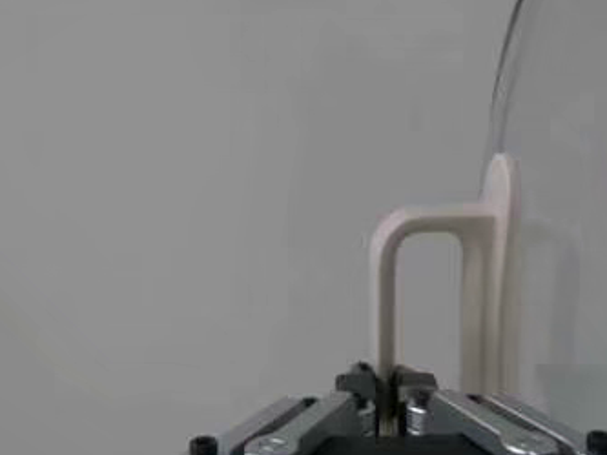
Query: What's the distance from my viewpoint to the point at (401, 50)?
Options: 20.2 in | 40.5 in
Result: 20.2 in
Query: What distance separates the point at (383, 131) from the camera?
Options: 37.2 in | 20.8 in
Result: 20.8 in
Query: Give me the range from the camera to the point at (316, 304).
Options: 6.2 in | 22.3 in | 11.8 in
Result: 22.3 in
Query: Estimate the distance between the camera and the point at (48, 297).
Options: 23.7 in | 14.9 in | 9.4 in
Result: 23.7 in
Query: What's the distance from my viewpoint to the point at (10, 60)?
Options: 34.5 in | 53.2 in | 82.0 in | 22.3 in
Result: 22.3 in
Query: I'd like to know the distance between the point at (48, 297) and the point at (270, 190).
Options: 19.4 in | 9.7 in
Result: 9.7 in
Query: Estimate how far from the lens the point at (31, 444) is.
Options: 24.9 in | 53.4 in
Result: 24.9 in
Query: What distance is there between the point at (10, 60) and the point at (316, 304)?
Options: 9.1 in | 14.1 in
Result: 14.1 in
